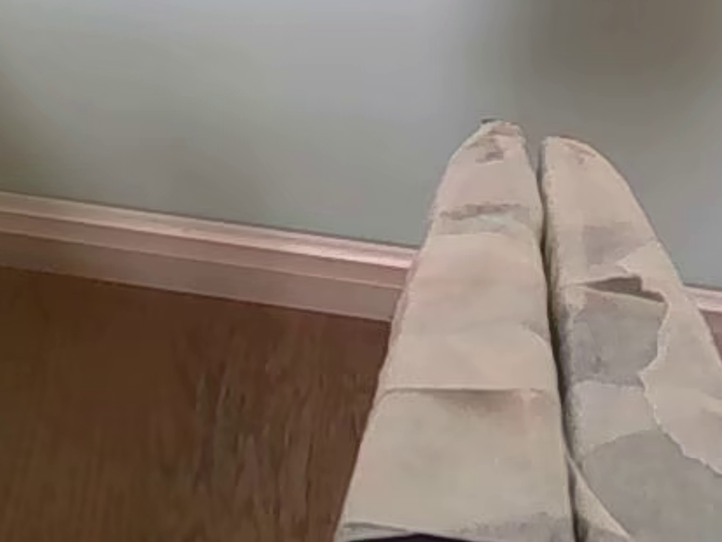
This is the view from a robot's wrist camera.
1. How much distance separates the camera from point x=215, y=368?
0.778 meters
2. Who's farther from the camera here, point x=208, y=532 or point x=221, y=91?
point x=208, y=532
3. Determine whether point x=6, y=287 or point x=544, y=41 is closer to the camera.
point x=544, y=41
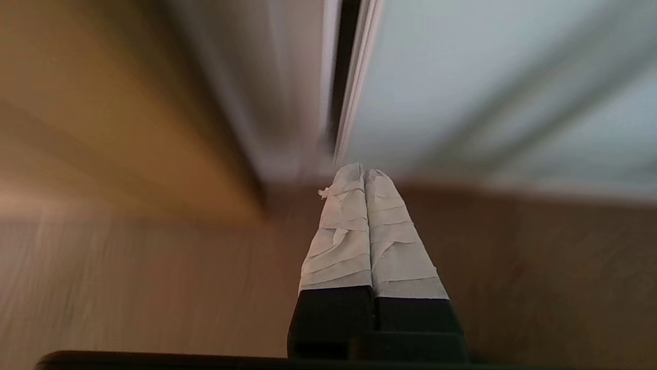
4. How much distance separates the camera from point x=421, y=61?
0.447 meters
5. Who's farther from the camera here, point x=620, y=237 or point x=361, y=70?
point x=620, y=237
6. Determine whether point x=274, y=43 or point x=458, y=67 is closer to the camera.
point x=274, y=43
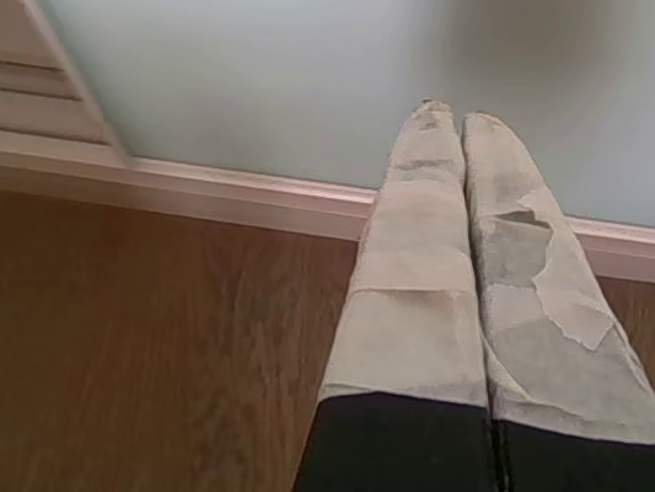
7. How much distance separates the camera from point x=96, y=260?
0.790 meters
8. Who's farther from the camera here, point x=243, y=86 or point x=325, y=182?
point x=325, y=182
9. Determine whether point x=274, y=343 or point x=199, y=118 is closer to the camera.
point x=199, y=118
